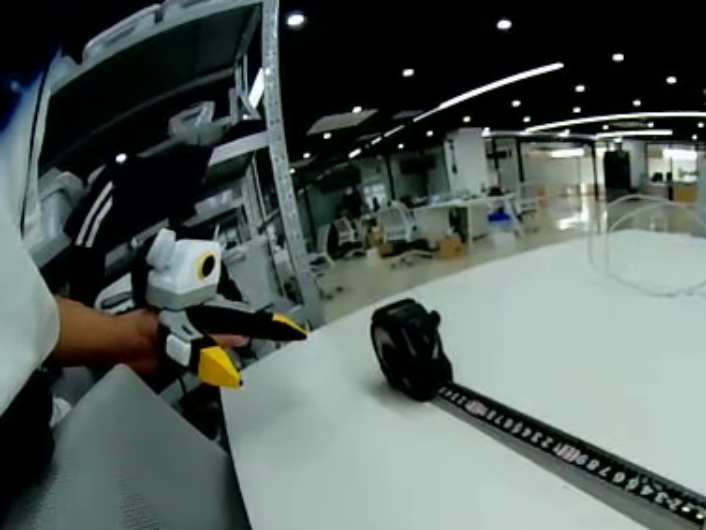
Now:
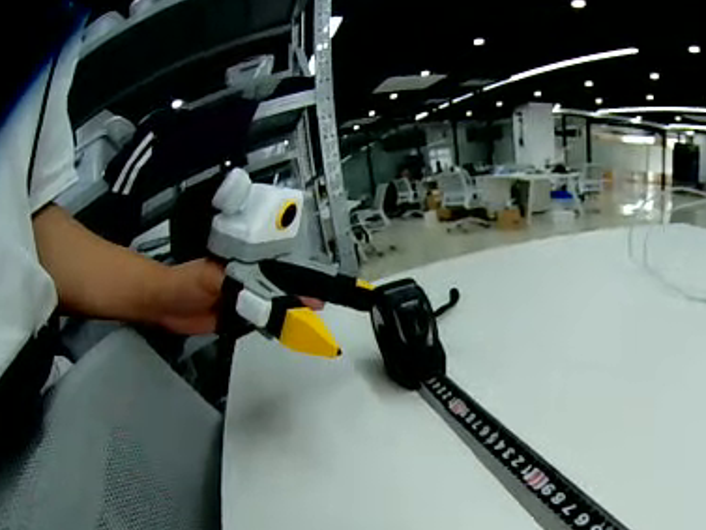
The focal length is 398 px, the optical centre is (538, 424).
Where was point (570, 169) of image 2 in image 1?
[505, 191]
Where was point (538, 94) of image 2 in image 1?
[467, 119]
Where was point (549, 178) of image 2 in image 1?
[486, 202]
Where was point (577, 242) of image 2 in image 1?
[534, 256]
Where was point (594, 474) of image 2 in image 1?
[618, 444]
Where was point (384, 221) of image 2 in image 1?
[329, 263]
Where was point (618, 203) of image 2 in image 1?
[555, 218]
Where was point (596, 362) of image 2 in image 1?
[586, 356]
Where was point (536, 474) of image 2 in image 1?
[567, 449]
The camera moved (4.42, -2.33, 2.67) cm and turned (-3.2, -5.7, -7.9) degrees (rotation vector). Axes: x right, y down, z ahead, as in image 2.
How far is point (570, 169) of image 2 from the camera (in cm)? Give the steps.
In image 1: (505, 191)
Lens distortion: too large to triangulate
Depth: about 449.8 cm
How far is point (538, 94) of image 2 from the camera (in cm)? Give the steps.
In image 1: (467, 119)
Lens distortion: too large to triangulate
Depth: about 420.9 cm
